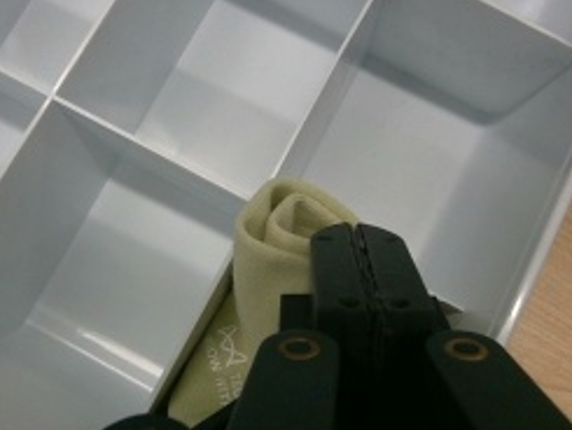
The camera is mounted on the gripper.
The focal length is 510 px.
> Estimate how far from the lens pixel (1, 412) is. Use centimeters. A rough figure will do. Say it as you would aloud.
Thirteen centimetres
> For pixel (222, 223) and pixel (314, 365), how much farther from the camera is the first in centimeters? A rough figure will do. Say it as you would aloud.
Twelve centimetres
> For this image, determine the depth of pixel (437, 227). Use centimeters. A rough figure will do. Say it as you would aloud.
Eighteen centimetres
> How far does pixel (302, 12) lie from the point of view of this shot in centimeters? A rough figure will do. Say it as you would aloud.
Nineteen centimetres
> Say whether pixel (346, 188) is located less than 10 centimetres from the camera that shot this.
No
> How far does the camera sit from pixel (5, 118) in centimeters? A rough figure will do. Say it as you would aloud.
Nineteen centimetres
